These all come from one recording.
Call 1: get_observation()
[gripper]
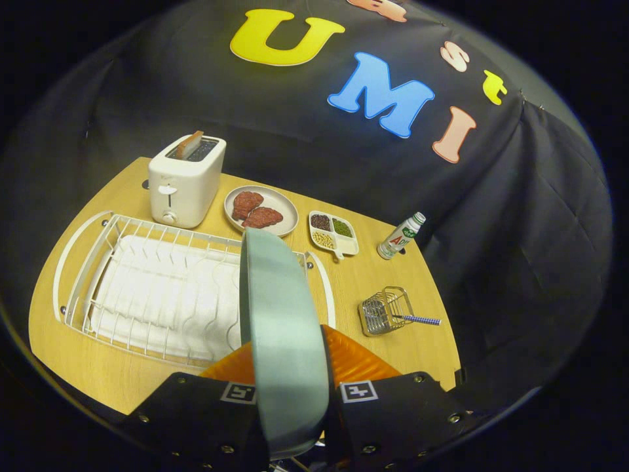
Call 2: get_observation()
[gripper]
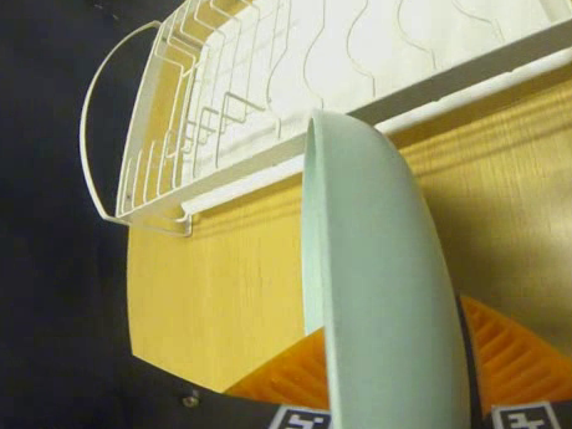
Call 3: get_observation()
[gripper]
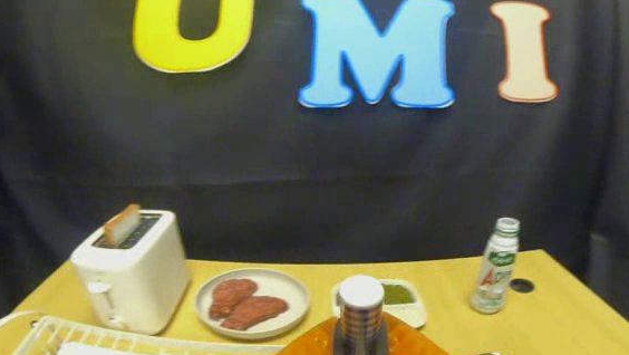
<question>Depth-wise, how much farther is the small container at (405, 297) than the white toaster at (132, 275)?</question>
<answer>Around 5.5 inches</answer>
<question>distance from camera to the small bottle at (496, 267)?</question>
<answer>Around 19.8 inches</answer>
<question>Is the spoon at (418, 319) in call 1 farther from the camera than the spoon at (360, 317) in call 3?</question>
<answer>Yes</answer>
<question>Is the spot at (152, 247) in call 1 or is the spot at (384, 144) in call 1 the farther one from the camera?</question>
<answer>The spot at (384, 144) in call 1</answer>
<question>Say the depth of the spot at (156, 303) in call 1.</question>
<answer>Around 10.7 inches</answer>
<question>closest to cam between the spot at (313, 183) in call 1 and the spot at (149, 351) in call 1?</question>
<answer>The spot at (149, 351) in call 1</answer>
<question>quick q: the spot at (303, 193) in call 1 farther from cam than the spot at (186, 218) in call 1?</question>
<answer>Yes</answer>
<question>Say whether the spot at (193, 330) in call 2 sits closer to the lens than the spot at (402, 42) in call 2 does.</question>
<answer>No</answer>
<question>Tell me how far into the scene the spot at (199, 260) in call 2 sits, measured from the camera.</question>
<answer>Around 15.6 inches</answer>
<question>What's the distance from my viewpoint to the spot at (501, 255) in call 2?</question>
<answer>Around 7.2 inches</answer>
